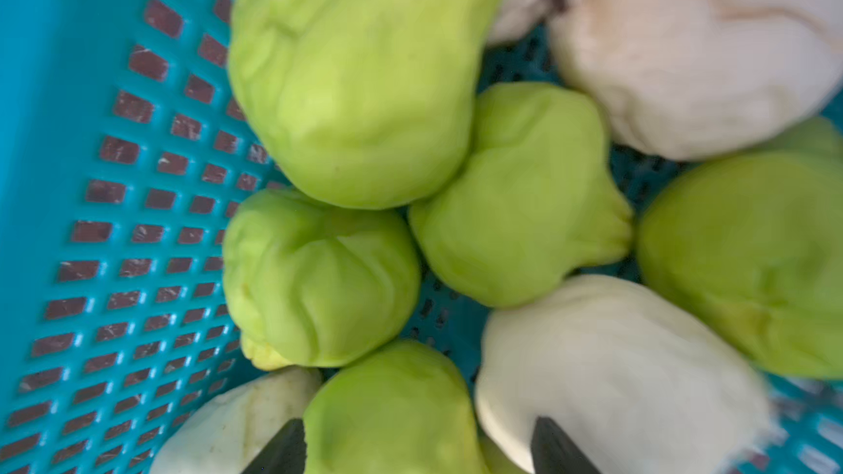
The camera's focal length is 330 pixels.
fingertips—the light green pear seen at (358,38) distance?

9.6 cm

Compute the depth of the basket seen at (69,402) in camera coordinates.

10.3 cm

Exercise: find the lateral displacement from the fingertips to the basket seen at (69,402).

Left by 10.9 cm

